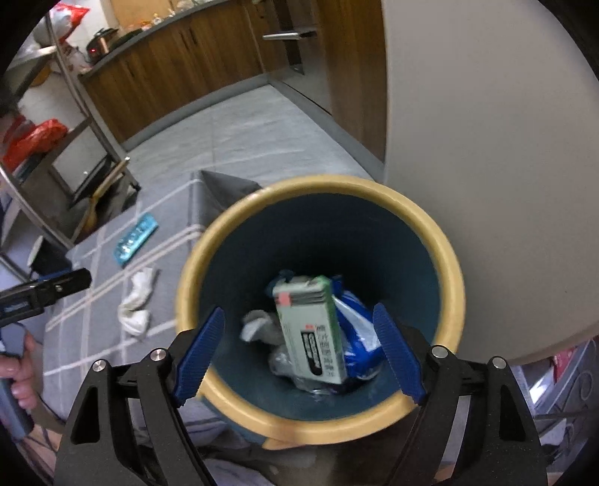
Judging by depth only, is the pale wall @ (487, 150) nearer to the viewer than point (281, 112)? yes
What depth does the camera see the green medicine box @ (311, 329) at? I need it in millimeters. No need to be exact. 256
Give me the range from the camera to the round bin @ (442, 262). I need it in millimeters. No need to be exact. 171
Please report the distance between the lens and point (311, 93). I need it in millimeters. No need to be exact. 705
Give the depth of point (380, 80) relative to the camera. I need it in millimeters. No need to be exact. 332
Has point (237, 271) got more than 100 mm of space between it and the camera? yes
